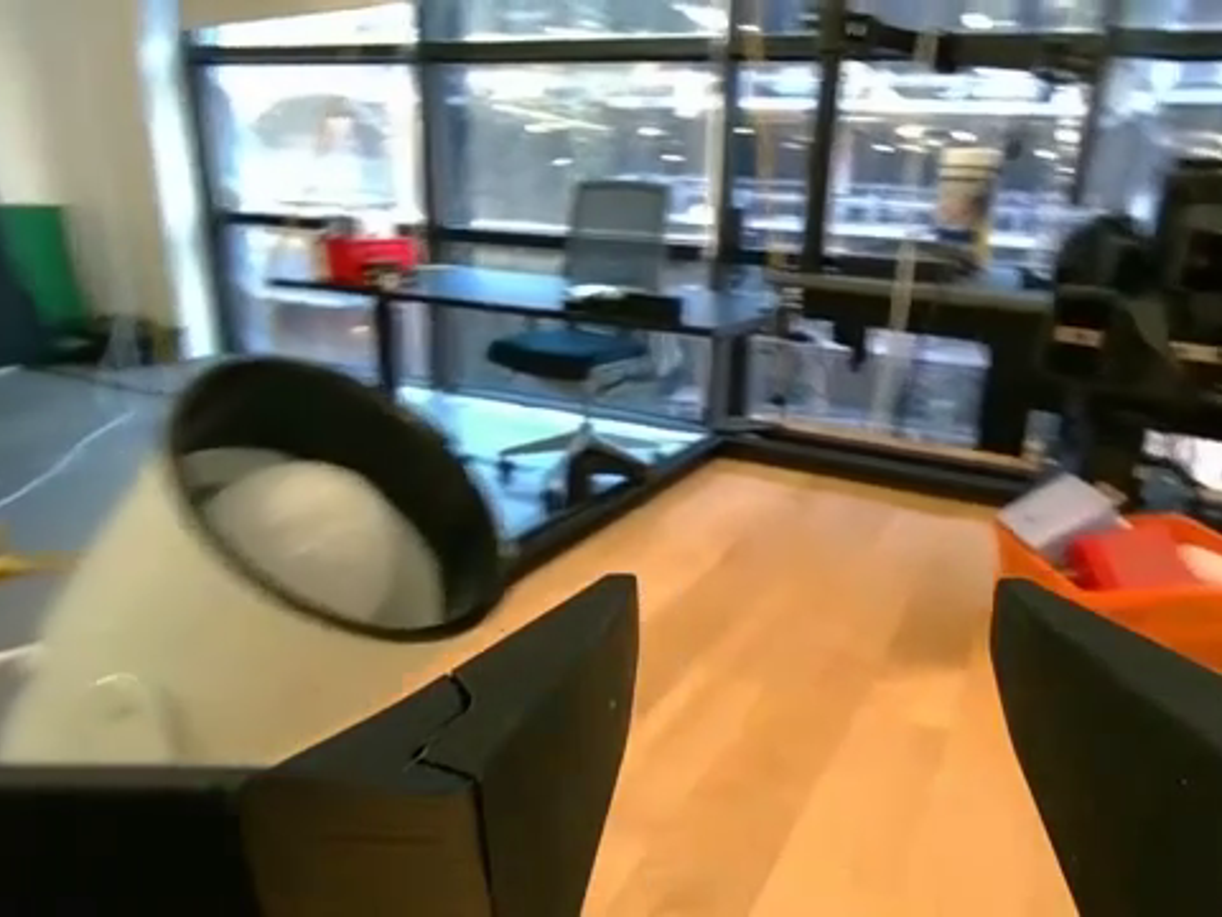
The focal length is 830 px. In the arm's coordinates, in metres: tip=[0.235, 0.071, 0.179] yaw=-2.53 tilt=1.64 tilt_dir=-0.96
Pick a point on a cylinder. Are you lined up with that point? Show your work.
Cylinder: at (248, 587)
Spot straight below the gripper: below the picture
Offset right in the picture ~ -0.130 m
Offset up in the picture ~ 0.091 m
Picture right, in the arm's axes = (cos(yaw), sin(yaw)) = (cos(-2.53), sin(-2.53)) = (-0.819, -0.574)
Picture up, in the arm's axes = (-sin(yaw), cos(yaw)) = (0.574, -0.819)
Move = offset right * picture right + offset up * picture up = -0.130 * (-0.819, -0.574) + 0.091 * (0.574, -0.819) = (0.159, 0.000) m
Target = tip + move = (0.235, 0.071) + (0.159, 0.000) = (0.394, 0.071) m
Length of the move = sqrt(0.159**2 + 0.000**2) = 0.159 m
Lined up (within 0.02 m)? 0.159 >= 0.02, so no
